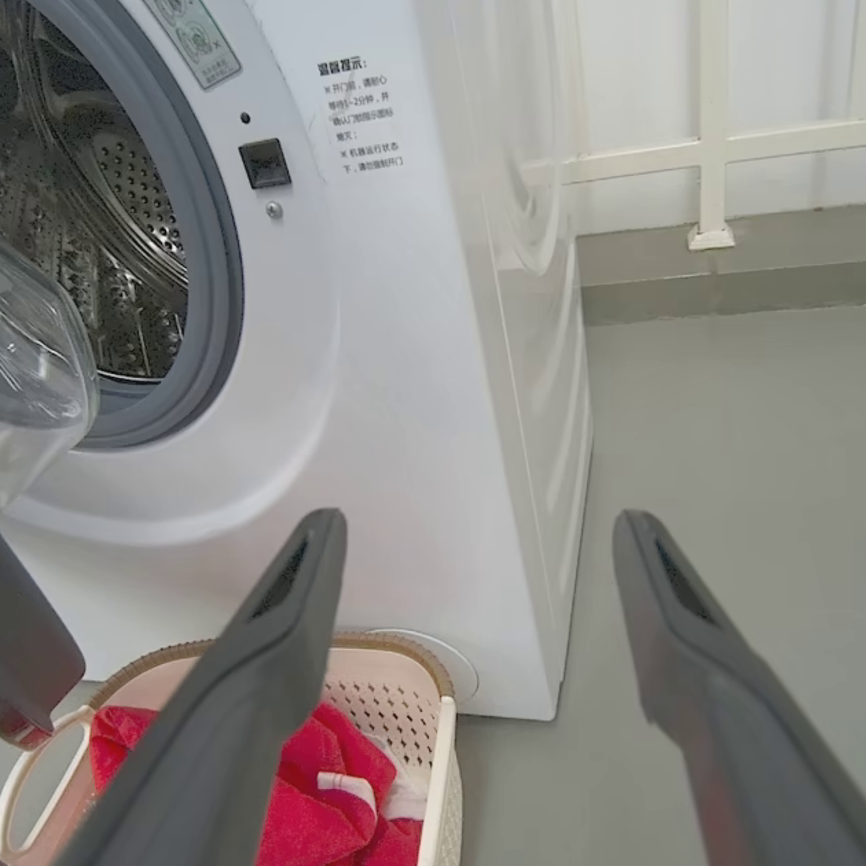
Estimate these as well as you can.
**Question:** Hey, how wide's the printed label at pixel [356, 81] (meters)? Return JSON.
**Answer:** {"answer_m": 0.031}

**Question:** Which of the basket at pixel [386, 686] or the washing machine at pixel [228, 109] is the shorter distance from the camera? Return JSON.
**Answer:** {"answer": "washing machine"}

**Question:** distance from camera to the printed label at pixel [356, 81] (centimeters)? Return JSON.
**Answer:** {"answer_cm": 29.4}

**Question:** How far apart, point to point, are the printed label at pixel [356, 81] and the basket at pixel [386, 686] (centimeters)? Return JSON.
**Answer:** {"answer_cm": 40.7}

